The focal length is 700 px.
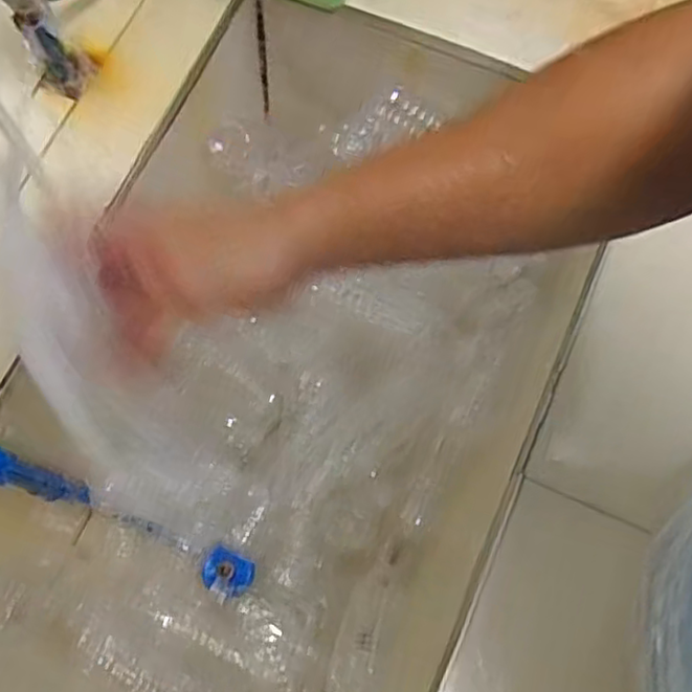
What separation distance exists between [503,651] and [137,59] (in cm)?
61.2

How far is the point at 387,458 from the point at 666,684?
366 mm

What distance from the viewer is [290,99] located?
87.9 cm

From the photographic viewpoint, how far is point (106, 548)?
80.7 cm

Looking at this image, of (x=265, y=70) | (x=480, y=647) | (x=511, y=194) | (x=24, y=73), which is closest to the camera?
(x=511, y=194)

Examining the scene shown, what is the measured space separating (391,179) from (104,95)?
0.42 metres

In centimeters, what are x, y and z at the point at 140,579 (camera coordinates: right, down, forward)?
(-24.9, 28.3, 80.7)

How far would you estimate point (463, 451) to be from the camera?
70.1 centimetres

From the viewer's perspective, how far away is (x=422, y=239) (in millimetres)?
374

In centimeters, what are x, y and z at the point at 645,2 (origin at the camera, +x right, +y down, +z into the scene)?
(28.1, -32.6, 72.6)

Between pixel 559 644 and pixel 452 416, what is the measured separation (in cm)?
22.7

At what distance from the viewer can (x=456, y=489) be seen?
713 mm

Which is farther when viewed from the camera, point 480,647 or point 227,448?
point 227,448

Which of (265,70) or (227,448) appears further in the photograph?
(265,70)

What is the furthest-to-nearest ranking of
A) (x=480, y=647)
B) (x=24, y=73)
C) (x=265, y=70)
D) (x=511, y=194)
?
1. (x=265, y=70)
2. (x=24, y=73)
3. (x=480, y=647)
4. (x=511, y=194)

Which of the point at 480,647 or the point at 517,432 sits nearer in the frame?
the point at 480,647

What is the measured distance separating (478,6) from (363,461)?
1.488 feet

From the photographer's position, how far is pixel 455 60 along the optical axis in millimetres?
707

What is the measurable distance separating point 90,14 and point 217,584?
575mm

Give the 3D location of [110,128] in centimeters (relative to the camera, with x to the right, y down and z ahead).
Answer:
(-22.8, -21.0, 66.3)

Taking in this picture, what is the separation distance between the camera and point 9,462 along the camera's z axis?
1.637ft

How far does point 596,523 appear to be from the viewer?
21.24 inches

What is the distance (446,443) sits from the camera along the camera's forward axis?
0.70 meters
